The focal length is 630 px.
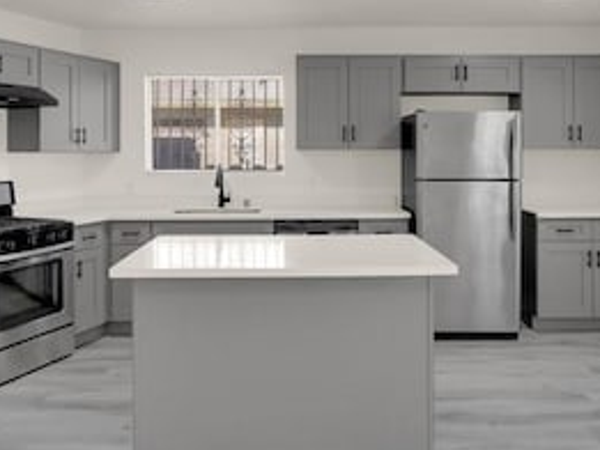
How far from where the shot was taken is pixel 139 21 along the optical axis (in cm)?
502

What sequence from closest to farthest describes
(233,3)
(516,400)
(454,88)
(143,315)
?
(143,315) → (516,400) → (233,3) → (454,88)

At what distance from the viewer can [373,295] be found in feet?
9.72

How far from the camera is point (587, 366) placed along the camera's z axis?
423 cm

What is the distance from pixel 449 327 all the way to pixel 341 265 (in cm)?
231

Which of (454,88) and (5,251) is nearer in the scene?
(5,251)

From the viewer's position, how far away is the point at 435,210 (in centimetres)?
484

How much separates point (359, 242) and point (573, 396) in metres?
1.55

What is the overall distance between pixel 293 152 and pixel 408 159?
3.38 feet

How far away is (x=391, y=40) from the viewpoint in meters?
5.32

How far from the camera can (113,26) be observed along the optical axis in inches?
207

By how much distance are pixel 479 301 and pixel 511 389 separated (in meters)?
1.05

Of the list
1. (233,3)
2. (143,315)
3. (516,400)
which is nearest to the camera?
(143,315)

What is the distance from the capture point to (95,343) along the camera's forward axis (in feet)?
15.9

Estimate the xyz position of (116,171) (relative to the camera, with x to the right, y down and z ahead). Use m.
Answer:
(-1.63, -0.50, 5.61)

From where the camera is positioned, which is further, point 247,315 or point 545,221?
point 545,221

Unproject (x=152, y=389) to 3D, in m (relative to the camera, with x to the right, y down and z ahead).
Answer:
(-0.67, 0.73, 2.99)

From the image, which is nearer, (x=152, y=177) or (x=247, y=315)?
(x=247, y=315)

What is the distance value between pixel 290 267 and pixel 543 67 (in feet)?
11.3

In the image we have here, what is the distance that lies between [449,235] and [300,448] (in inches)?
92.3

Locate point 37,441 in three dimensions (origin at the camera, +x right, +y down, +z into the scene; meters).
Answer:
(-1.26, 1.03, 3.21)

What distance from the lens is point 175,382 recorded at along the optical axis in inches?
118

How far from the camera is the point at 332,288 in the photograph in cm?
296
